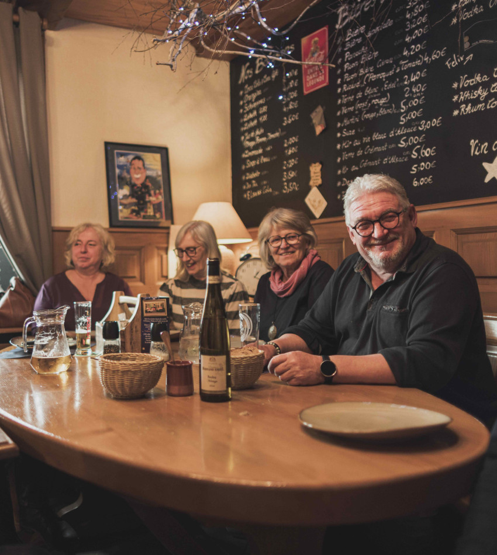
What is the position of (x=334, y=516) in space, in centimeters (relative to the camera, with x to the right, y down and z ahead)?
(12, 34, 71)

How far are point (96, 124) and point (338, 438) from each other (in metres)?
4.08

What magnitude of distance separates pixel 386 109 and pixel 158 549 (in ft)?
9.06

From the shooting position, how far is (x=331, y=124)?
12.1ft

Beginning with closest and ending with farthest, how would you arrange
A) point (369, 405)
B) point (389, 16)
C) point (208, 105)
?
point (369, 405)
point (389, 16)
point (208, 105)

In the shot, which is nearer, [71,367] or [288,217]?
[71,367]

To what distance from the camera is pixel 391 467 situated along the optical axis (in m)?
0.77

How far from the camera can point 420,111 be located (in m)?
2.96

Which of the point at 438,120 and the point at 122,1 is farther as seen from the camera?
the point at 122,1

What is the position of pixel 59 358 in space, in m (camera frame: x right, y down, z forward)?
(-0.56, 0.24, 1.49)

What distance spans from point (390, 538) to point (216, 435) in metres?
0.94

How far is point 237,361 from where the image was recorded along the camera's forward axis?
1.27m

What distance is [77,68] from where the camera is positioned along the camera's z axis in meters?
4.25

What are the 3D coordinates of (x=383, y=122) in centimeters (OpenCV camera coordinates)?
(87, -100, 323)

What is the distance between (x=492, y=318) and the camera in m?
1.71

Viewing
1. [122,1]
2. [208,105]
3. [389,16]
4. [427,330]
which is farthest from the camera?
[208,105]

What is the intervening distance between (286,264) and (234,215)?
1.74m

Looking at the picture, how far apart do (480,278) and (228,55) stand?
3.36 metres

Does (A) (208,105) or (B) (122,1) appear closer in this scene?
(B) (122,1)

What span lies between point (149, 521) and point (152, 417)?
441 millimetres

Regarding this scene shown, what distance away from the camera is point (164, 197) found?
181 inches

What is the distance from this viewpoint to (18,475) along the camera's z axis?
2.11 m

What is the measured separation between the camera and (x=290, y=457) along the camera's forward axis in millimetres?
817
